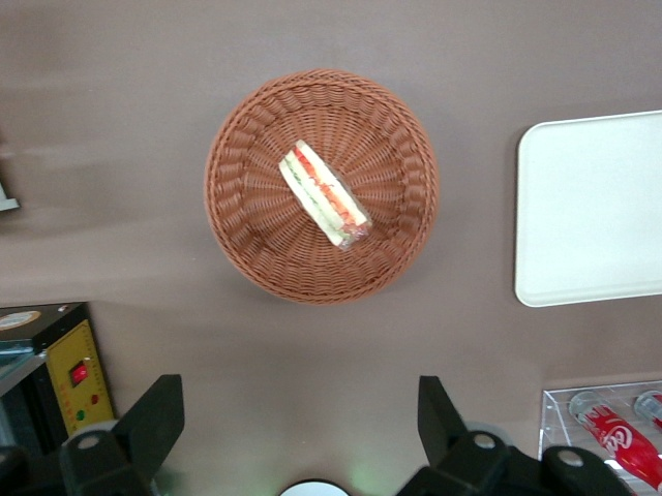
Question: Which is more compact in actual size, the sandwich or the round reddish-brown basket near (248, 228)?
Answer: The sandwich

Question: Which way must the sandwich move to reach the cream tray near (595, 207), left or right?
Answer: Right

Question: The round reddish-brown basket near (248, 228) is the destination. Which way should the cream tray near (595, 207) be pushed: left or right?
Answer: Left

